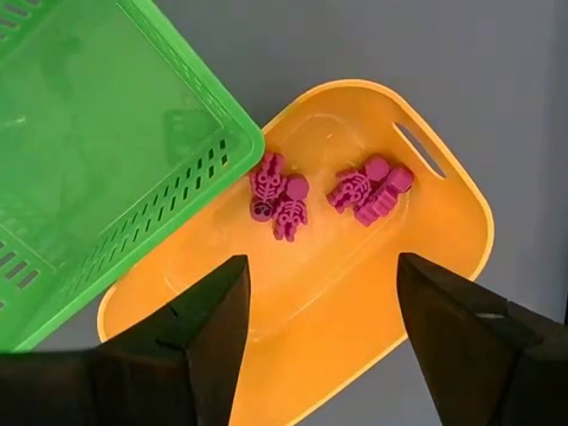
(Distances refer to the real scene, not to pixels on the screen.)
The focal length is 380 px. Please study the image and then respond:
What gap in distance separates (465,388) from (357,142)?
139 millimetres

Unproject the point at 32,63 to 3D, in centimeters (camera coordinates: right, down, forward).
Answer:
(-11.3, -6.8, 17.3)

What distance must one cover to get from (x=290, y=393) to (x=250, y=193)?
0.101 m

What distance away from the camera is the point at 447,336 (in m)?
0.080

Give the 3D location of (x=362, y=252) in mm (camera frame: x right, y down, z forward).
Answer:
(43, 22, 212)

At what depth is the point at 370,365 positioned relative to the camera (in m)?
0.170

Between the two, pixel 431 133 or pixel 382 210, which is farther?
pixel 382 210

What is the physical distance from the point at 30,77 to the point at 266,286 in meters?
0.154

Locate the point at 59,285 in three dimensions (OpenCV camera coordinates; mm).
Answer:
(-110, 36, 189)

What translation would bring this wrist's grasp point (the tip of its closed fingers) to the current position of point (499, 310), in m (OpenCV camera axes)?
(0.029, 0.000, -0.038)

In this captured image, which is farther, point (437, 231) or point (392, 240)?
point (392, 240)

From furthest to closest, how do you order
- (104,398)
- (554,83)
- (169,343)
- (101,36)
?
1. (554,83)
2. (101,36)
3. (169,343)
4. (104,398)

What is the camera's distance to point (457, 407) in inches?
3.04

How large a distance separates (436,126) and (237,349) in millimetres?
159

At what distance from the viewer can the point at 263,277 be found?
8.49 inches

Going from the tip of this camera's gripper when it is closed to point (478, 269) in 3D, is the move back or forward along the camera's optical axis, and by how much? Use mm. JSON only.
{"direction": "forward", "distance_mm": 49}

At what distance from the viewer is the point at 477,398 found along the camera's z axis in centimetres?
7.0

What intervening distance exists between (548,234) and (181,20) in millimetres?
229

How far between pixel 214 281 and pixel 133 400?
0.044m

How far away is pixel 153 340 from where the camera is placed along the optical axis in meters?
0.061

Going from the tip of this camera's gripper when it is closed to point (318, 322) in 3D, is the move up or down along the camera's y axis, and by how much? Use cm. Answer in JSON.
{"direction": "down", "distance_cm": 4.1}

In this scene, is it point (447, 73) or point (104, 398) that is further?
point (447, 73)

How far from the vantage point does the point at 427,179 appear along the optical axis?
0.180 meters

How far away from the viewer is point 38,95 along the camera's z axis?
0.581 feet

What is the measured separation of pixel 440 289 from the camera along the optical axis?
0.269ft

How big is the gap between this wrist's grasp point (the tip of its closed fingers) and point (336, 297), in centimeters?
10.7

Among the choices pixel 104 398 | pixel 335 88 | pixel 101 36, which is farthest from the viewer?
pixel 101 36
